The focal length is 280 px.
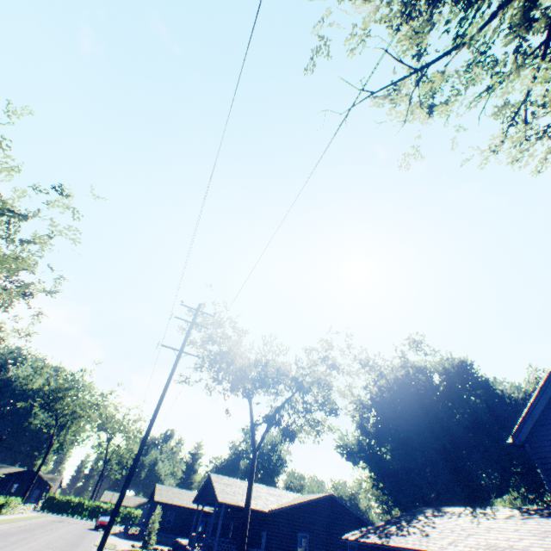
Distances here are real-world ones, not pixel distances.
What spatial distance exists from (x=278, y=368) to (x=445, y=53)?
21979mm

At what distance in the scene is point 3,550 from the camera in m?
17.3

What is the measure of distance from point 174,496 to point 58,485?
57329mm

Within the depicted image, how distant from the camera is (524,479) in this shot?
3347 cm

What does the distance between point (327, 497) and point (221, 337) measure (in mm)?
18694

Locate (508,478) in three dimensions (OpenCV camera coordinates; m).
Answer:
(27.45, 23.89, 32.47)

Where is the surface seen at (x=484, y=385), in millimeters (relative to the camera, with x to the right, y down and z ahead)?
(27210, 14306, 35906)

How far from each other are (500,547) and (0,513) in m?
54.6

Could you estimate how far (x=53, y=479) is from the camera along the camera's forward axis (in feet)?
233

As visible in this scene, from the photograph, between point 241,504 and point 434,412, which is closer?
point 241,504

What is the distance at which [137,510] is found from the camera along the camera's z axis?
210 ft

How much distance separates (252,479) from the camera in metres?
19.2

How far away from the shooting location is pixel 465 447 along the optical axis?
3447 cm

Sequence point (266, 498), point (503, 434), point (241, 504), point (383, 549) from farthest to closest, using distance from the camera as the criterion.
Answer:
point (503, 434) > point (266, 498) > point (241, 504) > point (383, 549)

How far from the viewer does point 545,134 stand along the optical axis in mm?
10664

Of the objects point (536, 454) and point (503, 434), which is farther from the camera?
point (503, 434)

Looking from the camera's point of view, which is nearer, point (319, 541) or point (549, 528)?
point (549, 528)

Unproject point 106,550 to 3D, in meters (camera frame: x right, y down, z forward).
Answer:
(-14.93, 24.27, 24.31)

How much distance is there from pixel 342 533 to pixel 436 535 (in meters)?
17.8

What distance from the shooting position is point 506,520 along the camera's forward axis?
12211mm

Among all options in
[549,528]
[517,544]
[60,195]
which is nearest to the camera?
[517,544]

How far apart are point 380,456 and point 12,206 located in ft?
155

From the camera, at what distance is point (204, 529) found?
1686 inches
